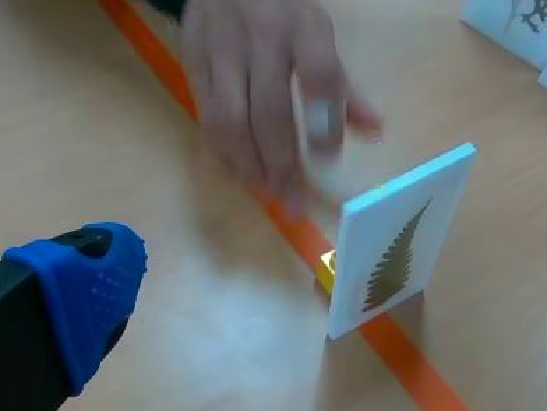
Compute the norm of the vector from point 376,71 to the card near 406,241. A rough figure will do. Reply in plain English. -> A string stretched from point 376,71 to the card near 406,241 would measure 19 centimeters.
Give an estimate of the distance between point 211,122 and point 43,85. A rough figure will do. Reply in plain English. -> The distance from point 211,122 to point 43,85 is 15 centimeters.
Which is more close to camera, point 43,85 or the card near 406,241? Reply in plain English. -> Of point 43,85 and the card near 406,241, the camera is closer to the card near 406,241.
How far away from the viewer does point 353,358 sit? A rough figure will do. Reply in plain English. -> The depth at point 353,358 is 27 centimeters.
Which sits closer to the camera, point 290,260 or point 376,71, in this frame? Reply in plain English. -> The nearer to the camera, of point 290,260 and point 376,71, is point 290,260.
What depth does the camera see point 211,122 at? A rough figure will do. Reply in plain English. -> The picture puts point 211,122 at a depth of 28 centimeters.
